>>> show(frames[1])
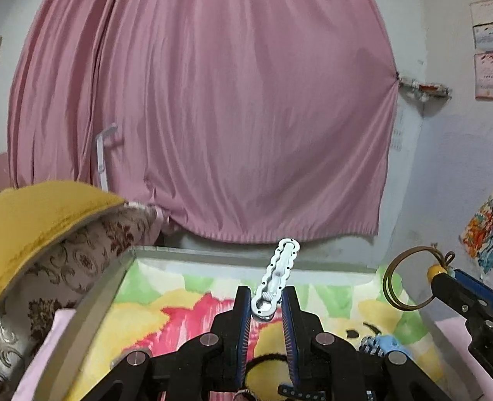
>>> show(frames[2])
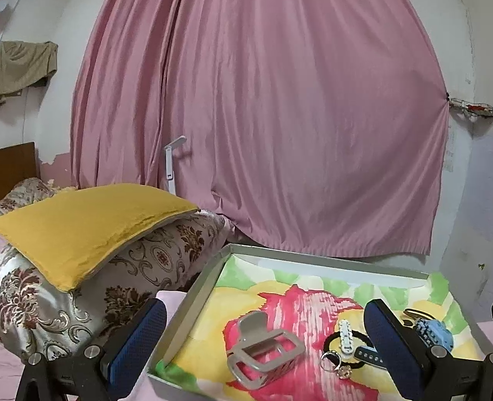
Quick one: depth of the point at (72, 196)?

From the lens, the point at (72, 196) is about 0.522m away.

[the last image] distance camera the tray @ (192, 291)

In camera coordinates, the tray @ (192, 291) has a depth of 0.231m.

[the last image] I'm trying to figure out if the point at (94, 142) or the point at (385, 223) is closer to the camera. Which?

Weighing the point at (94, 142) against the point at (385, 223) for camera distance, the nearer is the point at (385, 223).

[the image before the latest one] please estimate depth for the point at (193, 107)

The scene depth at the point at (193, 107) is 1.084m.

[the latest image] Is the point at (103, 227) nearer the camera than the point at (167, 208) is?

yes

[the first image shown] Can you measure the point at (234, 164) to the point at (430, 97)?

As the crow flies, the point at (234, 164) to the point at (430, 97) is 1.247m.

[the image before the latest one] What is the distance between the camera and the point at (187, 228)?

The point at (187, 228) appears at a camera distance of 1.220m.

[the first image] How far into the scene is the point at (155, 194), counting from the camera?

The scene depth at the point at (155, 194) is 1.195m.

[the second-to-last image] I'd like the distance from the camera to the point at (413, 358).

The point at (413, 358) is at a depth of 0.159m.

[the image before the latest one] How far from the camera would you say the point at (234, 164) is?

From where the picture was taken, the point at (234, 164) is about 1.165m away.

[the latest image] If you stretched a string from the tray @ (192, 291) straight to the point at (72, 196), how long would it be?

Measured in 3D, the distance from the tray @ (192, 291) to the point at (72, 196) is 0.520m.

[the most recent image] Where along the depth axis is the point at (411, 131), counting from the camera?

The range from the camera to the point at (411, 131) is 1.005m.

